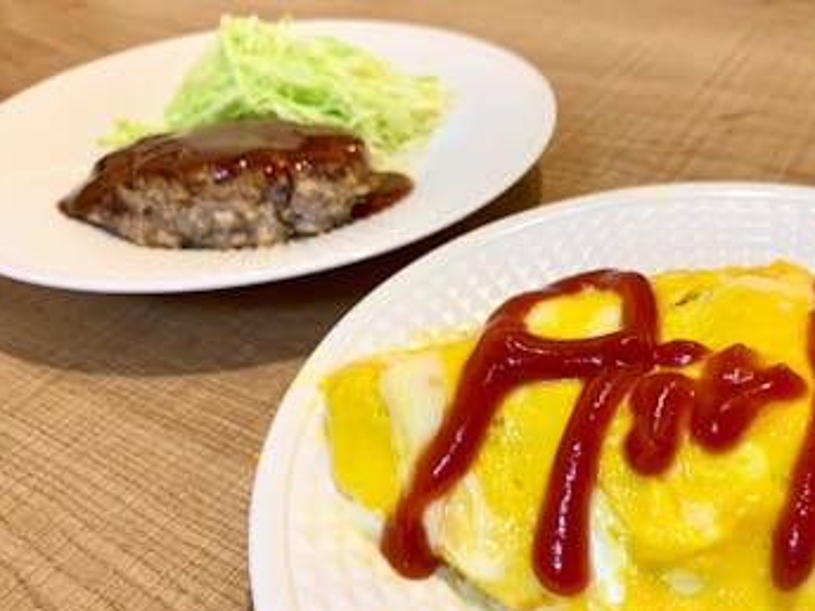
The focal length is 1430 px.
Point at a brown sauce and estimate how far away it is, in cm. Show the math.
Location: (235, 159)
Opposite edges: (60, 202), (408, 178)
Apparent size = √((408 - 60)² + (202 - 178)²) = 349 px
Physical size ≈ 12.1 cm
Distance from the camera = focal length × physical size / apparent size = 1430 × 12.1 / 349 = 49.6 cm
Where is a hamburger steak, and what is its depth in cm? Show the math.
Location: (233, 185)
Opposite edges: (60, 202), (403, 176)
Apparent size = √((403 - 60)² + (202 - 176)²) = 344 px
Physical size ≈ 11.8 cm
Distance from the camera = focal length × physical size / apparent size = 1430 × 11.8 / 344 = 49.1 cm
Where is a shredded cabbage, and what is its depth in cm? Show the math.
Location: (299, 88)
Opposite edges: (117, 121), (448, 100)
Apparent size = √((448 - 117)² + (121 - 100)²) = 332 px
Physical size ≈ 13.2 cm
Distance from the camera = focal length × physical size / apparent size = 1430 × 13.2 / 332 = 56.9 cm
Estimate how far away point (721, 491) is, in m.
0.342
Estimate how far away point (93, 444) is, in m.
0.426
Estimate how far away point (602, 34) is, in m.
0.661
